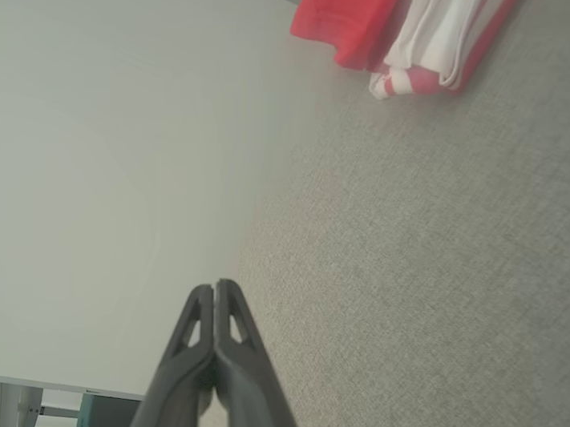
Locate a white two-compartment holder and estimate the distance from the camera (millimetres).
I can't see the white two-compartment holder here.
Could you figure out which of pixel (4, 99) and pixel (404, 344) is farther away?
Pixel (4, 99).
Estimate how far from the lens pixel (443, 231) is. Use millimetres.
Around 191 millimeters.
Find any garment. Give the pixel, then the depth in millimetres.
(404, 6), 208 millimeters
